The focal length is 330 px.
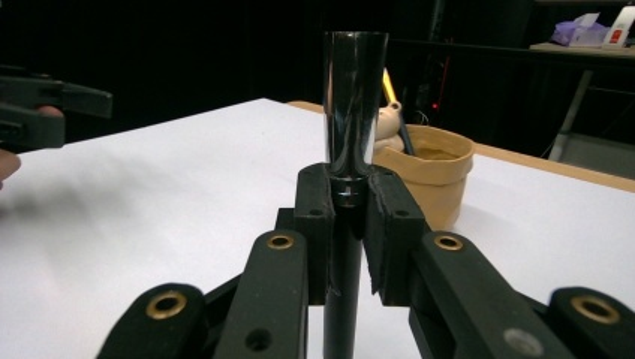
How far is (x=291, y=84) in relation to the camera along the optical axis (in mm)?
1625

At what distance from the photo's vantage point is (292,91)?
1646 millimetres

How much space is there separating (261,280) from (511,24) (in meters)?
1.681

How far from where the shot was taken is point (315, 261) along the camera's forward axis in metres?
0.074

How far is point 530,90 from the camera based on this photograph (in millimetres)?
1547

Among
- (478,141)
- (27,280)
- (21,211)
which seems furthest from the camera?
(478,141)

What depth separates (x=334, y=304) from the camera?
0.101 meters

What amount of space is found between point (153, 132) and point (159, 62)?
77.5 centimetres

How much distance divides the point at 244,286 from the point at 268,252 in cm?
1.1

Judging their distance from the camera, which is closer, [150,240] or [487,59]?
[150,240]

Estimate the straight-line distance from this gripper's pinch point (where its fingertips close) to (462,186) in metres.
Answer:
0.163

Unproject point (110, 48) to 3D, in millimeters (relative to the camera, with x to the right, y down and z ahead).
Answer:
(-644, -407, 1005)

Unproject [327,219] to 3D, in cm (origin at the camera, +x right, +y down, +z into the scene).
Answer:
(0.2, 0.9, 7.2)

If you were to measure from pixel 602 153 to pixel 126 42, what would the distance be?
1.841 meters

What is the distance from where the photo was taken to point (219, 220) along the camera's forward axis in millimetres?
292

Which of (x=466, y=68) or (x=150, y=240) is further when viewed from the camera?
(x=466, y=68)

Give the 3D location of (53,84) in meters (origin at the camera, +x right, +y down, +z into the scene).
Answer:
(-0.227, -0.082, 0.278)

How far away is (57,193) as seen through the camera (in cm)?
33.4

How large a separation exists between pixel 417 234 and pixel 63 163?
464mm

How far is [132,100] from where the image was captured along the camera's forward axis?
43.13 inches

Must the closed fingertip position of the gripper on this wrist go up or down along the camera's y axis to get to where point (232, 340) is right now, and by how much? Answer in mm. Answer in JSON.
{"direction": "down", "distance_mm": 16}

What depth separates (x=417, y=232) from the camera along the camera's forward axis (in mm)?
72

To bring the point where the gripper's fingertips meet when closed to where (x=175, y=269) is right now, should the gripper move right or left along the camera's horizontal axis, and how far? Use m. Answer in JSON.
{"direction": "left", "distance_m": 0.112}

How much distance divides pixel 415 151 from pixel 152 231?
0.238m

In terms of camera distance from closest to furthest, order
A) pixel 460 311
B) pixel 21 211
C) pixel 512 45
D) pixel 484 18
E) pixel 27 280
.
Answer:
pixel 460 311 < pixel 27 280 < pixel 21 211 < pixel 512 45 < pixel 484 18

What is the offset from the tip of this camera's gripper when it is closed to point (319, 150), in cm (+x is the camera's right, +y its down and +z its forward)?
(-0.5, -4.5, 32.6)

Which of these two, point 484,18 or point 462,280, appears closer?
point 462,280
